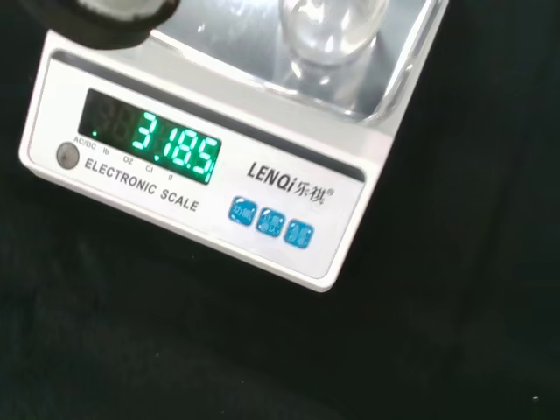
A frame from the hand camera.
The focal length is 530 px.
**Question:** Which is the more faraway one, point column 313, row 189 or point column 4, row 127?
**Answer:** Point column 4, row 127.

**Question:** Which is the more faraway one, point column 102, row 214 or point column 258, row 38?
**Answer:** Point column 102, row 214.

**Question:** Give me the depth of point column 264, row 206.
**Answer:** 28.4 cm.

**Question:** Please determine how far apart point column 102, row 214 and point column 313, row 189 are.
**Answer:** 12.7 cm.

**Question:** How far is point column 260, row 373 from me, looking through this camera?
**Answer:** 29.4 cm.

